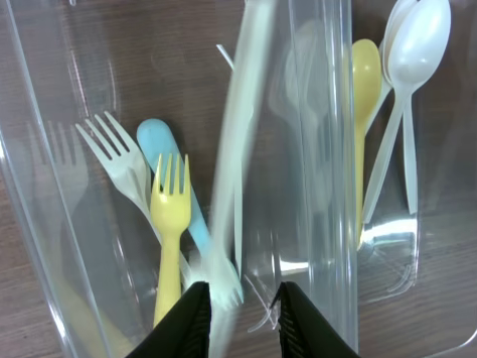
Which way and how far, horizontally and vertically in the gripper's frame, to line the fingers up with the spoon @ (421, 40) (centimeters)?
Aligning the claw with the spoon @ (421, 40) in gripper coordinates takes 11.5cm right and 6.2cm up.

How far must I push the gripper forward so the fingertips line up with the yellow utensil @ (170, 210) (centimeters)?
The along-axis distance from the fingertips to the yellow utensil @ (170, 210) works out to 10.7cm.

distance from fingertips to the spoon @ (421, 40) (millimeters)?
The Euclidean distance from the gripper fingertips to the spoon @ (421, 40) is 210mm.

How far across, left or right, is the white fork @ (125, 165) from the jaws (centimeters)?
The TCP must translate sideways to align with the white fork @ (125, 165), by 7.9cm left.

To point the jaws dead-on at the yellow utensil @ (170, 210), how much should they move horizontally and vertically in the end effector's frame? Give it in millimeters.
The in-plane displacement from the gripper axis to the yellow utensil @ (170, 210) amounts to 49mm left and 35mm down.

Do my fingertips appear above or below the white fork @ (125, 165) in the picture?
The fingertips appear below the white fork @ (125, 165) in the picture.

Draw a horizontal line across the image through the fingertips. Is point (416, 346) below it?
Yes.

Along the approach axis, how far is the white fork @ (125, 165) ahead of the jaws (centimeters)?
Along where the gripper points, the separation between its tips and the white fork @ (125, 165) is 12.3cm.

